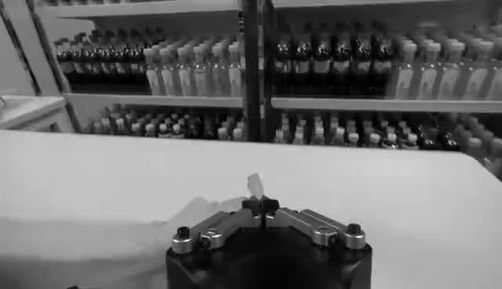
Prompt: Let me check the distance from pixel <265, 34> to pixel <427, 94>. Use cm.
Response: 60.9 centimeters

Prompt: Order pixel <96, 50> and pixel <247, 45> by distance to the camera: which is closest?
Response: Pixel <247, 45>

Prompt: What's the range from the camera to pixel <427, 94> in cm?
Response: 91.6 centimeters

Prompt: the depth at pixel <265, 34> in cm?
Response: 86.4 centimeters

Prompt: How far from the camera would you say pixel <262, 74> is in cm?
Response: 90.1 centimeters

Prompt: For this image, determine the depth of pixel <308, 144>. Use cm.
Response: 108.0 centimeters

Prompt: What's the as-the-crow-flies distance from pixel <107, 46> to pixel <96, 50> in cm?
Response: 5.2 centimeters

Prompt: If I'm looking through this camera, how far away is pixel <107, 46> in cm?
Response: 108.1 centimeters

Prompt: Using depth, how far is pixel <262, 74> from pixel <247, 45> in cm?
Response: 10.9 centimeters

